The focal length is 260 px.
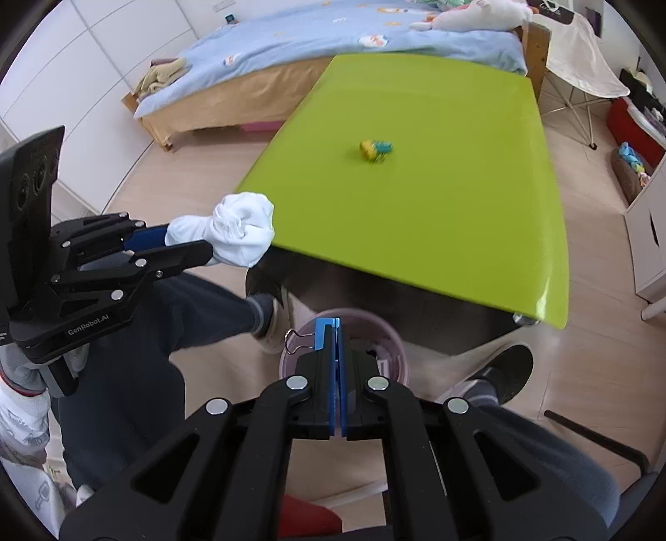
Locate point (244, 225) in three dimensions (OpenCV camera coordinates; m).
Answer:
(-0.057, -0.029, 0.158)

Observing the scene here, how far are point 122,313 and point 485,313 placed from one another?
11.56 inches

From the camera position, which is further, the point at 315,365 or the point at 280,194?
the point at 280,194

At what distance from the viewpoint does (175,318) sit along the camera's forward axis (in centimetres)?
28.5

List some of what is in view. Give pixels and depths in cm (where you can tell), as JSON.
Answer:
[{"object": "small blue binder clip", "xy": [323, 331]}, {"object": "round pale pink plastic bin", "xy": [387, 337], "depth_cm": 41.3}]

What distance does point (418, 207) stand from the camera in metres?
0.266

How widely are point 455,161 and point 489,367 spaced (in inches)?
17.39

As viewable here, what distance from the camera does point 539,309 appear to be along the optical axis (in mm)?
189

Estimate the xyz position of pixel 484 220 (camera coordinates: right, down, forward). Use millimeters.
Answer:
(165, -54, 241)

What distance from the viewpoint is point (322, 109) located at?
0.395 metres

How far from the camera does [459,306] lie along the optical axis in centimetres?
23.9

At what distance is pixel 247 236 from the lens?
155mm

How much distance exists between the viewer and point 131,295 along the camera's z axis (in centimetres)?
10.3

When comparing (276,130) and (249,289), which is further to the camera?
(276,130)

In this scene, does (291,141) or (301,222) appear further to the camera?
(291,141)

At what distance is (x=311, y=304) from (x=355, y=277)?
0.321 meters

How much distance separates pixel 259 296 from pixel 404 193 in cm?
43.1

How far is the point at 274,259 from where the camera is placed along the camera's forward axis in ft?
1.161
